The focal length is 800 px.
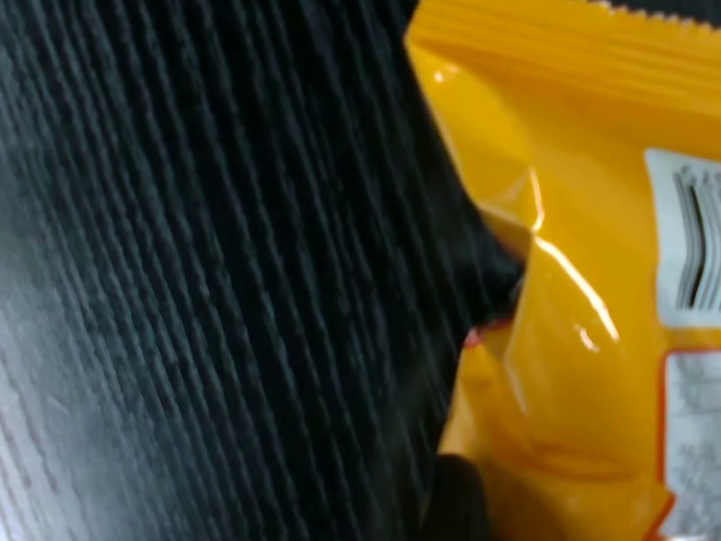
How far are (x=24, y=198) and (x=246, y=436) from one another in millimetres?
64

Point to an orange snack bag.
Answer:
[606, 312]

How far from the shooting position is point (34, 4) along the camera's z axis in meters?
0.151

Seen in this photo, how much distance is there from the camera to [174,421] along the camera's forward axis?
0.164 m

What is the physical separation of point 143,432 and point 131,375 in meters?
0.012

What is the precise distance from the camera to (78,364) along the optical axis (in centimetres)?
16.1

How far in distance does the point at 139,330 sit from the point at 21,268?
0.025 m

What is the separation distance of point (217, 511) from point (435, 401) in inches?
2.02

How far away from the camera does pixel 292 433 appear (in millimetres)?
167

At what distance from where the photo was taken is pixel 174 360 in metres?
0.162

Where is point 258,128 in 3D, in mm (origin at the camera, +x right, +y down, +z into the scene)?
(-20, -28, 157)

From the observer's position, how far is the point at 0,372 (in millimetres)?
160

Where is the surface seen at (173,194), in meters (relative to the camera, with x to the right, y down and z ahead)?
(-0.036, -0.015, 0.158)

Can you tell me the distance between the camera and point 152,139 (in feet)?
0.511

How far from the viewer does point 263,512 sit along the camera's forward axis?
0.169 metres
